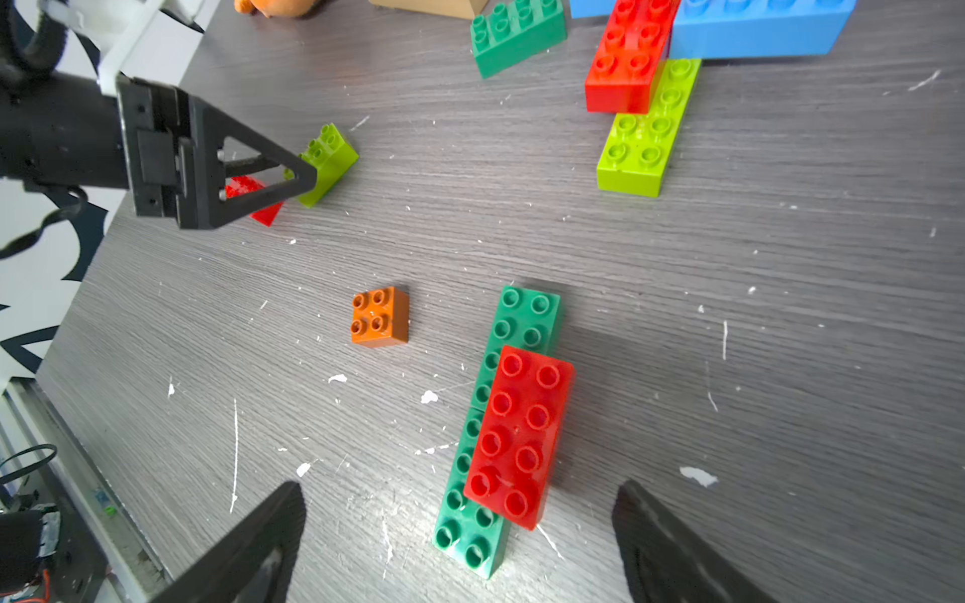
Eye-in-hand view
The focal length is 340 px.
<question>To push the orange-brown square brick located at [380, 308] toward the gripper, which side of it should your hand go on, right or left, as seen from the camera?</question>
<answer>Left</answer>
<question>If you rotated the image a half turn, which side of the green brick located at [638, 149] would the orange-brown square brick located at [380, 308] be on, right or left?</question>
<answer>Right</answer>
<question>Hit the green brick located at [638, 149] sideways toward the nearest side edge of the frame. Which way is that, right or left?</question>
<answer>Right</answer>
